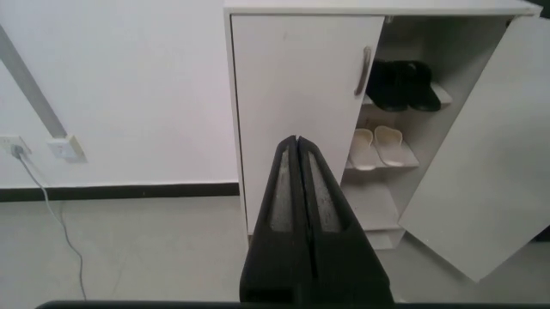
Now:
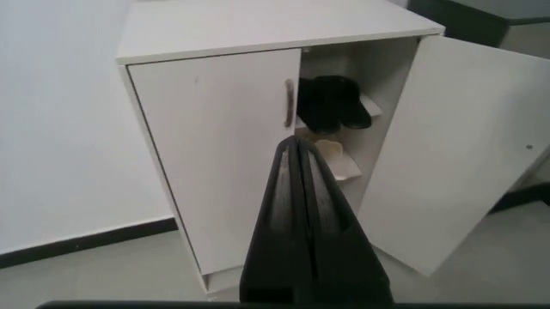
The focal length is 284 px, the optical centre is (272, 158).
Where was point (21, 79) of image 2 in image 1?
[131, 35]
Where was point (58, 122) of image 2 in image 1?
[151, 77]
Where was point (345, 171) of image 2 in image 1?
[403, 159]
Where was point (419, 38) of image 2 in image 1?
[511, 18]
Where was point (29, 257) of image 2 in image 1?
[106, 195]
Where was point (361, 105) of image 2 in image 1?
[431, 90]
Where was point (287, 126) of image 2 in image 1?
[357, 95]
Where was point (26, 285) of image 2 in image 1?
[101, 218]
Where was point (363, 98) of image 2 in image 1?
[434, 85]
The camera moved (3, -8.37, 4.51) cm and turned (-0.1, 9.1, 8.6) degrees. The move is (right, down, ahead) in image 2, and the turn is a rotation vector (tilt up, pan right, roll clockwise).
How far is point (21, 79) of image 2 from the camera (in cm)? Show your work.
Match in image 1: (131, 35)
Lens distortion: small
With the camera's turn undone = (131, 35) rotated by (0.1, -9.1, -8.6) degrees = (50, 50)
Parallax in x = 50 - 21 = 29 px
Pixels from centre = 50 - 272 = -222 px
Depth = (focal length * move right - pixels from centre * move ahead) / parallax = (284 * 3 - (-222) * 4.51) / 29 = (852 - (-1001.22)) / 29 = 1853.22 / 29 = 63.9 cm
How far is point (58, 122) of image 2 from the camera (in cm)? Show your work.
Match in image 1: (151, 77)
Lens distortion: small
With the camera's turn undone = (151, 77) rotated by (0.1, -9.1, -8.6) degrees = (81, 93)
Parallax in y = 93 - 122 = -29 px
Pixels from centre = 93 - 158 = -65 px
Depth = (focal length * move down - pixels from centre * move ahead) / parallax = (284 * (-8.37) - (-65) * 4.51) / (-29) = (-2377.08 - (-293.15)) / (-29) = -2083.93 / (-29) = 71.9 cm
